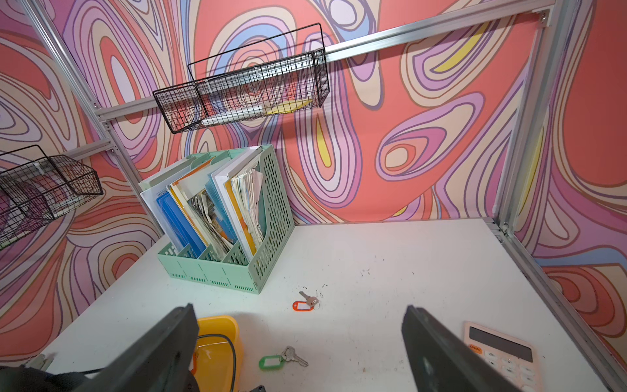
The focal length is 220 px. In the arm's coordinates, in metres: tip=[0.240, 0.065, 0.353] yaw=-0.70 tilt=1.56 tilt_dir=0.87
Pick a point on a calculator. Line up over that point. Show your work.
Calculator: at (499, 350)
Going straight down, the gripper lands: below the image
Gap right in the image ≈ 0.250 m
Gap up in the image ≈ 0.143 m
Image right, in the arm's axes = (cos(yaw), sin(yaw)) = (cos(-0.70), sin(-0.70)) = (0.765, -0.644)
Image up, in the arm's axes = (-sin(yaw), cos(yaw)) = (0.644, 0.765)
Move = gap right · image right + gap up · image up = 0.250 · (0.765, -0.644) + 0.143 · (0.644, 0.765) = (0.283, -0.052) m
Goal = tip + move = (0.240, 0.065) + (0.283, -0.052) = (0.523, 0.013) m
Length of the move = √(0.283² + (-0.052)²) = 0.288 m
Already lined up (within 0.02 m)? 0.288 ≥ 0.02, so no
